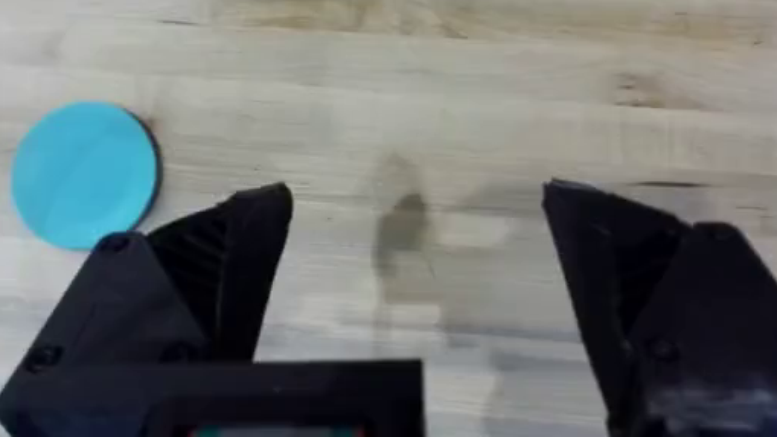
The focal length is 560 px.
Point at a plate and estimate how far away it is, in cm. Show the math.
Pixel: (84, 174)
Edges: (16, 206), (154, 139)
Size in pixels = sqrt((154 - 16)^2 + (206 - 139)^2) = 153 px
True size: about 12.0 cm
Depth = focal length * true size / size in pixels = 560 * 12.0 / 153 = 43.9 cm
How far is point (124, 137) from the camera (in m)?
0.437
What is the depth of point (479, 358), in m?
0.411
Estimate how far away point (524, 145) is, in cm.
42.8
